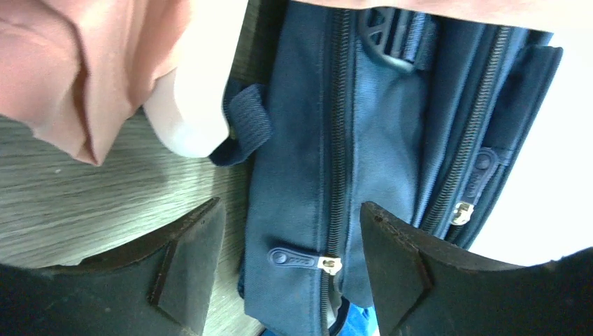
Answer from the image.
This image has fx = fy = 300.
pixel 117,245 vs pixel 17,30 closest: Pixel 17,30.
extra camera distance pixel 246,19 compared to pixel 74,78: 7.4 centimetres.
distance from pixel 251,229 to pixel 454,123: 12.6 centimetres.
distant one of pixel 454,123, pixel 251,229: Pixel 251,229.
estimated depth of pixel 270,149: 16.5 centimetres.
